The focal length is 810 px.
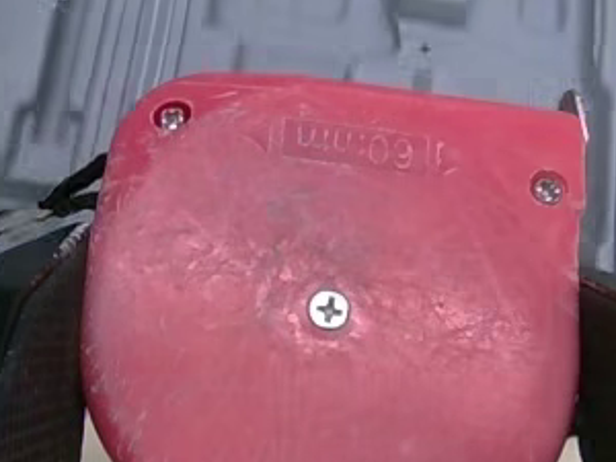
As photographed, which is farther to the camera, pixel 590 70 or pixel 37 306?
pixel 590 70

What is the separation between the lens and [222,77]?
0.329ft

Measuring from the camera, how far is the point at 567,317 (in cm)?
9.4

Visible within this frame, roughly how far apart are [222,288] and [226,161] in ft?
0.051

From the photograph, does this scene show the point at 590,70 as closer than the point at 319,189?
No

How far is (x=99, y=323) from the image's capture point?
90 millimetres

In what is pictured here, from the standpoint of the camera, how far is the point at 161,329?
0.089 metres

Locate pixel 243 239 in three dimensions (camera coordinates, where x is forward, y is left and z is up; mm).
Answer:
(92, 7, -1)

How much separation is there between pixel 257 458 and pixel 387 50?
14.5cm

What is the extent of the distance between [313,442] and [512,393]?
0.023 meters

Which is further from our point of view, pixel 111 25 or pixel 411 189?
pixel 111 25

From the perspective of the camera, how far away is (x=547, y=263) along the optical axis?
0.095 meters

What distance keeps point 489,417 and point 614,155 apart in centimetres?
13.3

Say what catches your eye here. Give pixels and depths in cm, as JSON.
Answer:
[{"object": "red tape measure", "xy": [329, 333], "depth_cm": 8.9}]

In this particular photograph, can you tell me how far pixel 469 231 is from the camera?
0.095 m

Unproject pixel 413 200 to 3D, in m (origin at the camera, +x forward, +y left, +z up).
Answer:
(0.095, -0.012, 0.004)

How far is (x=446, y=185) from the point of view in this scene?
0.315 ft

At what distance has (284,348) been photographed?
0.291ft
